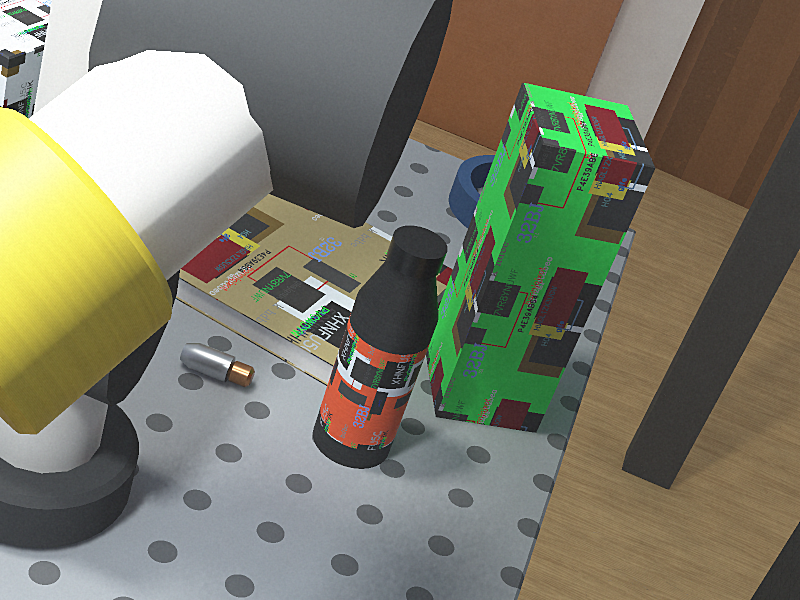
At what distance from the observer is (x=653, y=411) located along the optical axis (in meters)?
2.252

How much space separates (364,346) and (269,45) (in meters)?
0.394

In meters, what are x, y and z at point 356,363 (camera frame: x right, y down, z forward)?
(-0.024, 0.035, 0.748)

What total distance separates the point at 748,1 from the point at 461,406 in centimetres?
242.5

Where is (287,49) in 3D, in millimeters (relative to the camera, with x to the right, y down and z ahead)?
(-29, -65, 356)

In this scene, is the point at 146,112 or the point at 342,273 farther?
the point at 342,273

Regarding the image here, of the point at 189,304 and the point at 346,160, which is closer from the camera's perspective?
the point at 346,160

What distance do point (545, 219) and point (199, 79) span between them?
0.424 meters

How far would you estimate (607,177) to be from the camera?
74.7cm

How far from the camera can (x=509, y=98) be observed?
3.056 meters

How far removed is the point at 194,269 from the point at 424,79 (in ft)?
1.579

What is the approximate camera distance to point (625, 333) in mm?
2677

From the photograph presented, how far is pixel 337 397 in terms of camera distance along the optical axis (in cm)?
76.6

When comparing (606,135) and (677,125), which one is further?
(677,125)

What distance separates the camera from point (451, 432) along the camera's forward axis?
83.6cm

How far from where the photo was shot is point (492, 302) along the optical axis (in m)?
0.792

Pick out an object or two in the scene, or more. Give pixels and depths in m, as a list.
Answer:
- bottle (382, 352): 0.737 m

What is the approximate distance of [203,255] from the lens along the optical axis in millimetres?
881
